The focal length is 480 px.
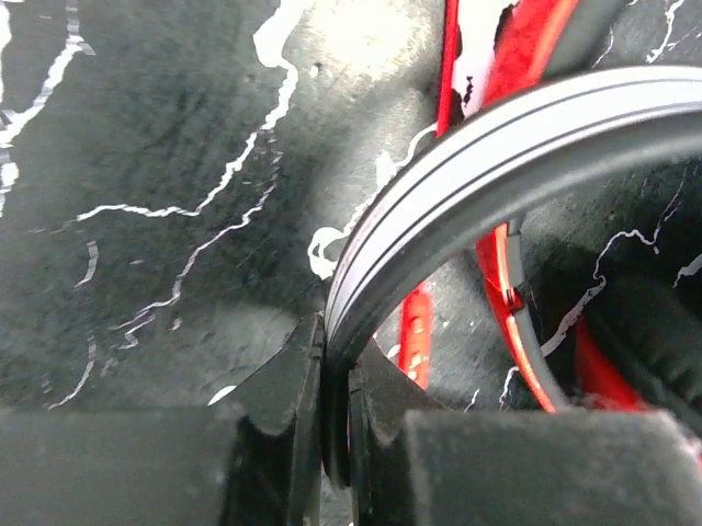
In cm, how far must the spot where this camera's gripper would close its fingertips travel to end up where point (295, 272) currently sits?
2.1

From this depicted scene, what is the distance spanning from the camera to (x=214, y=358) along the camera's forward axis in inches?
6.37

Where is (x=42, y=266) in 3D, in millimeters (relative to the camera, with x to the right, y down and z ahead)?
(-91, 1, 137)

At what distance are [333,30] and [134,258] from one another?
0.285 feet

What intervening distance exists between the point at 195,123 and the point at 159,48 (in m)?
0.02

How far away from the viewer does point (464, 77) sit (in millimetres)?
135

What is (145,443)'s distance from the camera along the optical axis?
31 mm

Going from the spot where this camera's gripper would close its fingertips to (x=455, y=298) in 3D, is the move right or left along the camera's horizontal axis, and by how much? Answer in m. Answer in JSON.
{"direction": "right", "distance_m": 0.042}

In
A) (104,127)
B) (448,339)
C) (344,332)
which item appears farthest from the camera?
(448,339)

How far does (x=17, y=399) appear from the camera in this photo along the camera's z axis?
15.5cm

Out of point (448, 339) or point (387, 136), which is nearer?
point (387, 136)

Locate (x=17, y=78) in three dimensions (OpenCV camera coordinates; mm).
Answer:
(-83, -46, 116)

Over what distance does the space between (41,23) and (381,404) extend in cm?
11.9

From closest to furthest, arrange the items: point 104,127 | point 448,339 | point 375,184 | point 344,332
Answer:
point 344,332
point 104,127
point 375,184
point 448,339

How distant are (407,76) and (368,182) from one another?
32mm

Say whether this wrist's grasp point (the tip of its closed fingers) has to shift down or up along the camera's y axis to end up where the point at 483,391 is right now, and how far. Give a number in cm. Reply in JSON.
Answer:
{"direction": "down", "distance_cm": 3.3}

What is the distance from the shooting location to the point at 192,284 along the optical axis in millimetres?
148

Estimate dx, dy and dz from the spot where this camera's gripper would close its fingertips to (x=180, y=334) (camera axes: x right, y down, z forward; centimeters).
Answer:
(-5.1, 0.5, 0.6)

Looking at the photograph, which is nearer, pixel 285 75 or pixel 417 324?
pixel 285 75

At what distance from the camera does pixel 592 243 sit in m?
0.17

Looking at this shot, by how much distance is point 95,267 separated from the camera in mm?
141

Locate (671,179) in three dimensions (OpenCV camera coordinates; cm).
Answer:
(11.0, -2.9, 16.2)

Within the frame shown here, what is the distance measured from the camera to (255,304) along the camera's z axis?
15.5cm

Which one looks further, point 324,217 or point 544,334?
point 544,334

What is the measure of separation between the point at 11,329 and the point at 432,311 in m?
0.14

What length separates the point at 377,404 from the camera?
77mm

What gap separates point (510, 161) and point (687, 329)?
0.11 m
